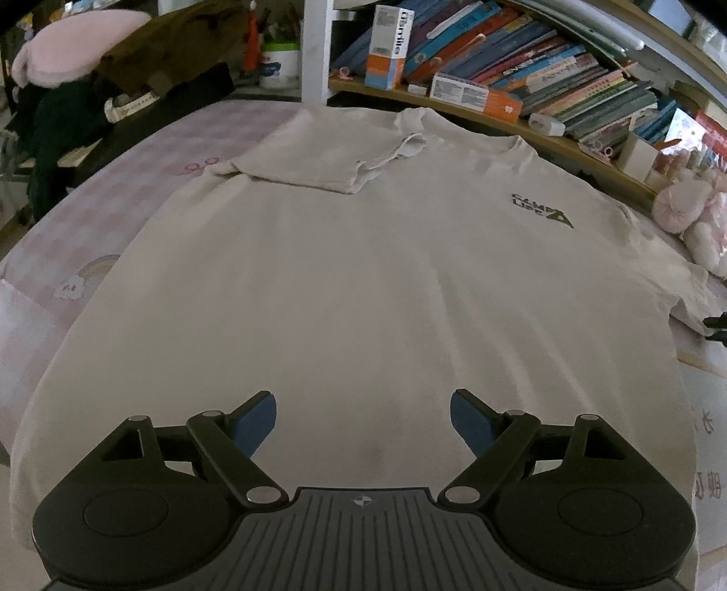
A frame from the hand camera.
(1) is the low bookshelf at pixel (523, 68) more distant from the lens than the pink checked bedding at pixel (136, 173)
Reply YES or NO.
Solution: YES
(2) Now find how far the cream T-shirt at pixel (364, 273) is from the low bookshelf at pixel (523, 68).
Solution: 48.1 cm
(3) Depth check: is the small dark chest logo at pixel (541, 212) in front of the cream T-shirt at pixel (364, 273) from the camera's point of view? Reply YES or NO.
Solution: NO
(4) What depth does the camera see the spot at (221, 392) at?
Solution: 17.1 cm
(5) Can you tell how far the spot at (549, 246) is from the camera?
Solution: 29.1 cm
